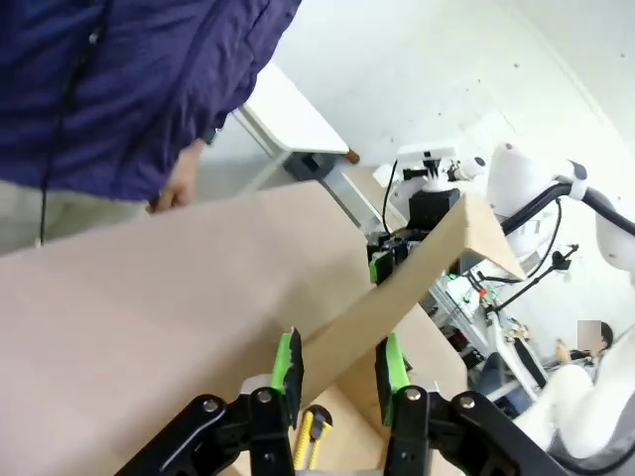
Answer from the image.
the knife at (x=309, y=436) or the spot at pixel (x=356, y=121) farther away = spot at pixel (x=356, y=121)
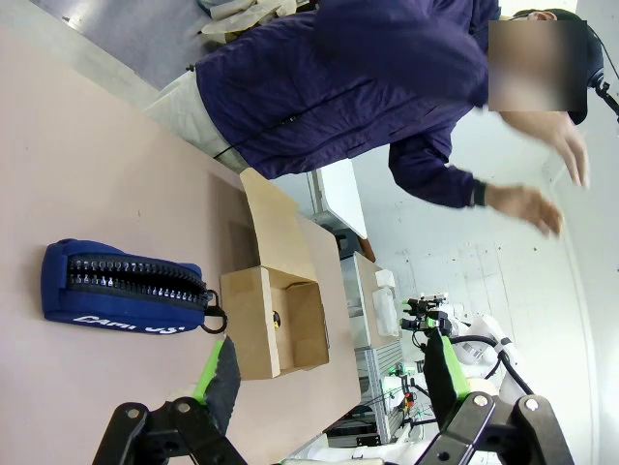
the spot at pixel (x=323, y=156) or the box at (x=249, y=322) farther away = spot at pixel (x=323, y=156)
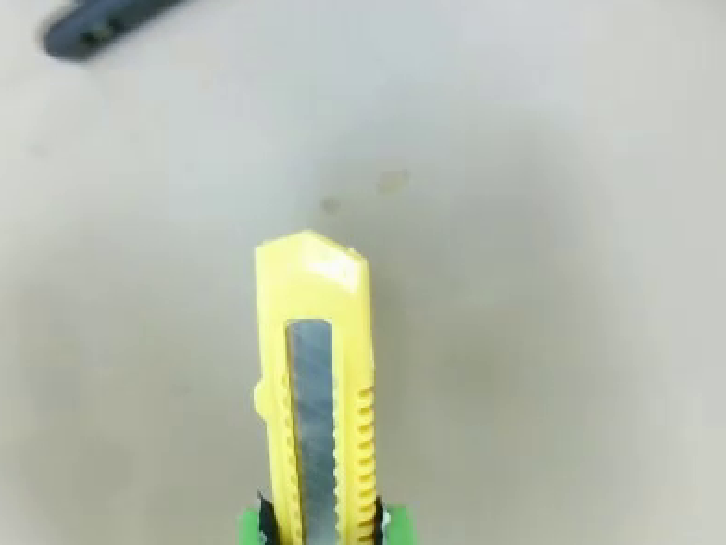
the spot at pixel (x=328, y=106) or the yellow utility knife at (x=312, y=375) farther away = spot at pixel (x=328, y=106)
